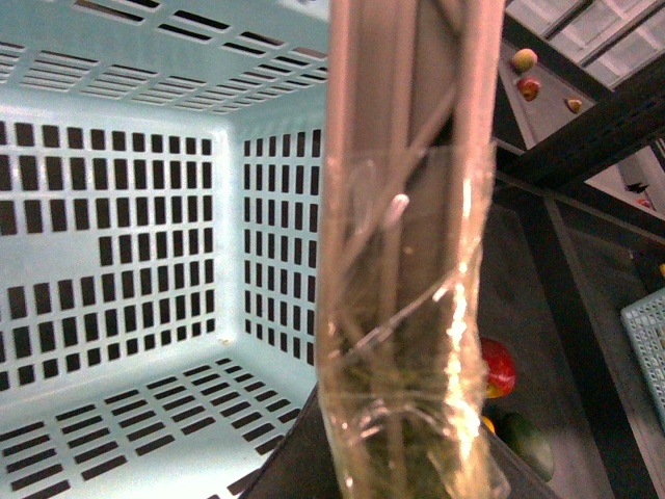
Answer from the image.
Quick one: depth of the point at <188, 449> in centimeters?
25.6 cm
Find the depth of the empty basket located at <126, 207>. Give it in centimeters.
30.2 cm
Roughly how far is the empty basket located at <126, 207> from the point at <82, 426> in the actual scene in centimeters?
15.2 cm
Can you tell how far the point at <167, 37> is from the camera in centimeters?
17.7 cm
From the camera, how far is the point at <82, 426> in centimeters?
27.0 cm
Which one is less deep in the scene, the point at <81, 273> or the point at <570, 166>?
the point at <81, 273>
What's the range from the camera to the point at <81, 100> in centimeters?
26.3 cm
